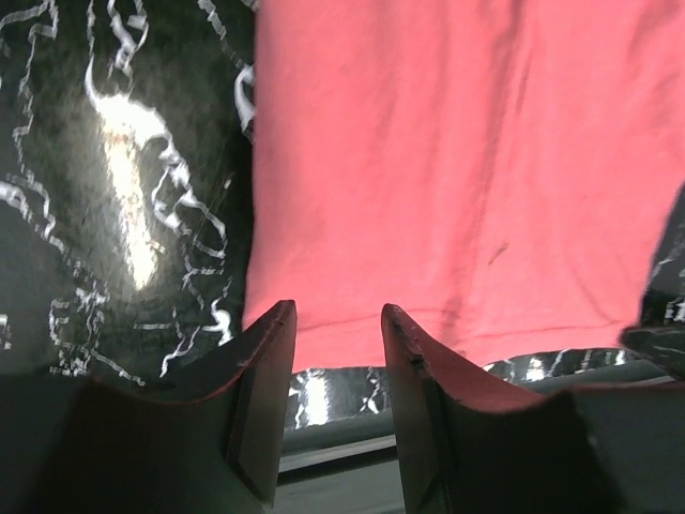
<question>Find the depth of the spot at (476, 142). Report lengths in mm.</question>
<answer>202 mm</answer>
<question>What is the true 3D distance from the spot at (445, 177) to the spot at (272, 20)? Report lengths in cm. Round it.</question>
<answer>10 cm</answer>
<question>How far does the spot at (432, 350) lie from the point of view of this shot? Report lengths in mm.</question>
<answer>98 mm</answer>
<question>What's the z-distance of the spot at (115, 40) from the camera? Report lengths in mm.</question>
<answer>152 mm</answer>
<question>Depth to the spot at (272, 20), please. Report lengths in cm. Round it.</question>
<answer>16 cm</answer>
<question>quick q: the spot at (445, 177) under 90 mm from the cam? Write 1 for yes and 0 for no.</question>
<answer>0</answer>
